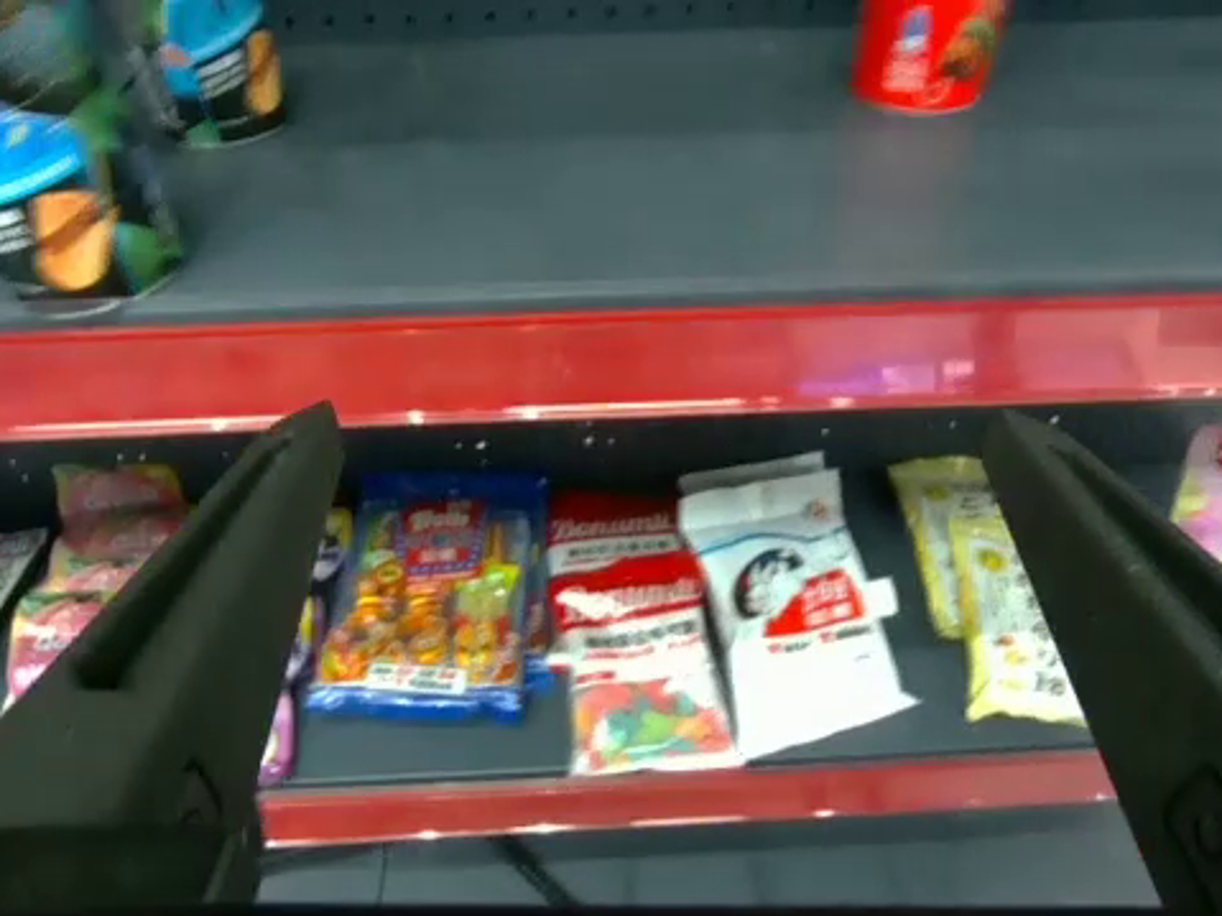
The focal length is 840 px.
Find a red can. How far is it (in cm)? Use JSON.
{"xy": [927, 42], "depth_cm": 39.9}
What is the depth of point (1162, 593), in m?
0.088
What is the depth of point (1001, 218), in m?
0.344
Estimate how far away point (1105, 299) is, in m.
0.310
